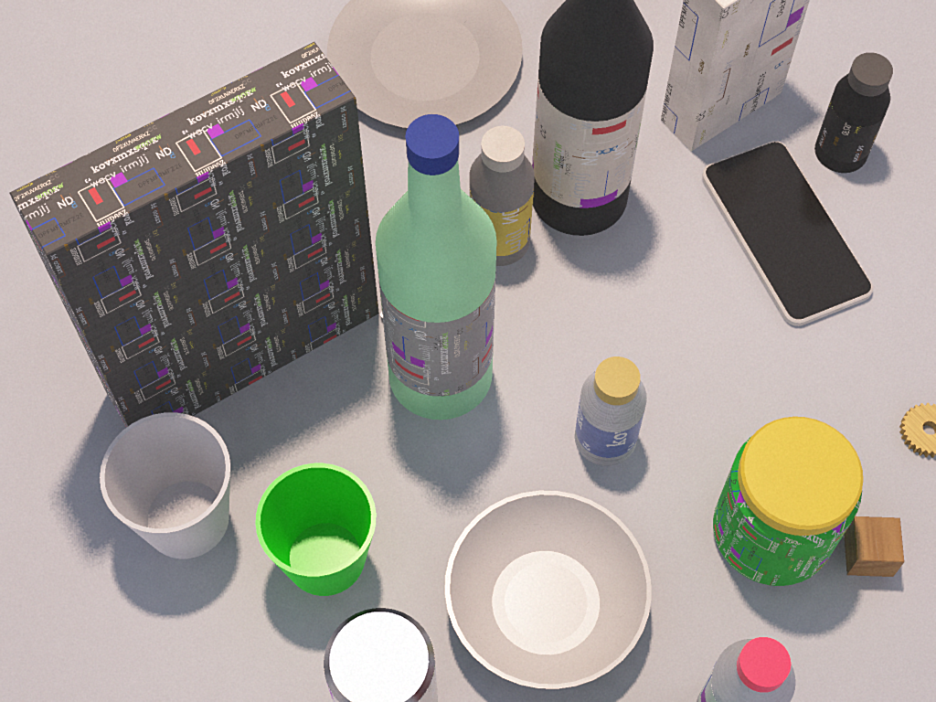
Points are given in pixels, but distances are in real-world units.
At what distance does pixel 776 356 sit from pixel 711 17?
250 millimetres

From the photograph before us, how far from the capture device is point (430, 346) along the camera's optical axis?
39.87 inches

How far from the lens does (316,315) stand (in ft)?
3.613

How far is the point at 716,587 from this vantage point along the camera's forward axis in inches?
41.69

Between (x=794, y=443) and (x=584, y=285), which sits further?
(x=584, y=285)

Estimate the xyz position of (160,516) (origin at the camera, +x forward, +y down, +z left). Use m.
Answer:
(1.078, 0.116, 0.214)

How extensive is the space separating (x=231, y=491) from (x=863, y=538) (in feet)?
1.432

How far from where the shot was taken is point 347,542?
106.9 cm

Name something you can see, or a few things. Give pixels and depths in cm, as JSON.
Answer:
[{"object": "jar", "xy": [788, 501], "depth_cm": 97.1}, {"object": "phone", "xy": [787, 233], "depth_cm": 117.7}]

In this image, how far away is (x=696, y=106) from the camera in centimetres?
117.3

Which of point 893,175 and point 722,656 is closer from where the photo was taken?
point 722,656

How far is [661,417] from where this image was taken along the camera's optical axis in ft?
3.664

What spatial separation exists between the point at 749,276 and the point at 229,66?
452 mm

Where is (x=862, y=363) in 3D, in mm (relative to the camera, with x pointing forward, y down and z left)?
(1136, 9, -290)

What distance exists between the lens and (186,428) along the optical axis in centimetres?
103.2

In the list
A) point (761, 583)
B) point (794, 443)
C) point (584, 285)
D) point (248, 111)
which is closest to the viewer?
point (248, 111)

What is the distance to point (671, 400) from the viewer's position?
1123mm

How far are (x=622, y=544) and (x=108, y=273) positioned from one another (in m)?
0.385
